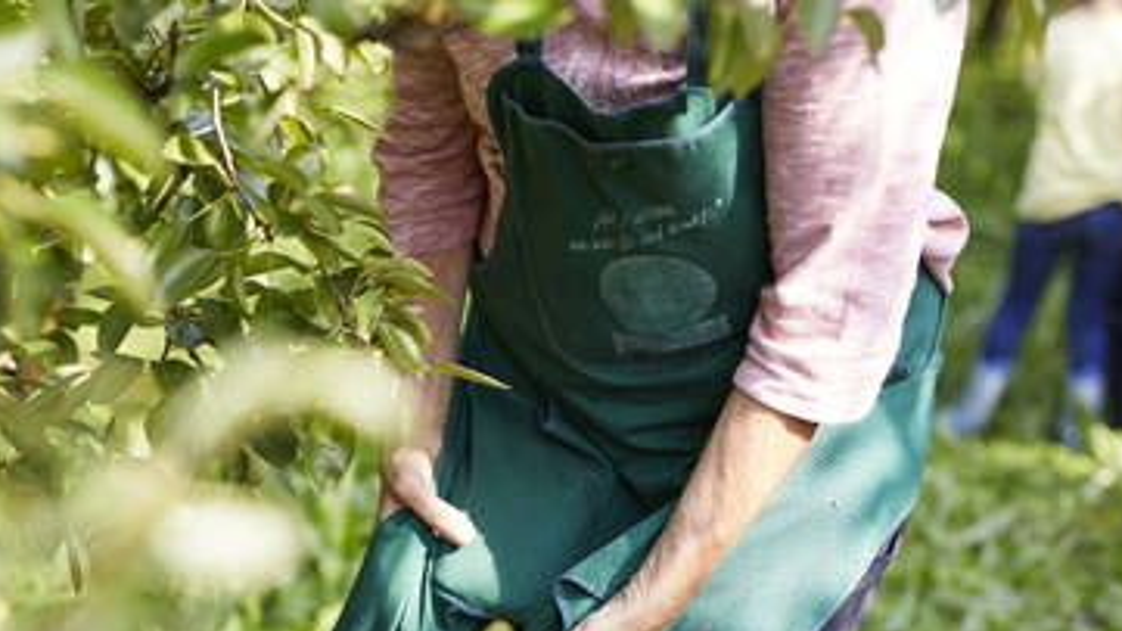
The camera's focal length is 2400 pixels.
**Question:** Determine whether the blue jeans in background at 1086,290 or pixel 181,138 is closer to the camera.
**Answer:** pixel 181,138

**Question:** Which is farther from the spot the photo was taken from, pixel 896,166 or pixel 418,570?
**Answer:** pixel 418,570

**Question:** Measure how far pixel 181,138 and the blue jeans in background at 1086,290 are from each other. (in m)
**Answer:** about 3.26 m

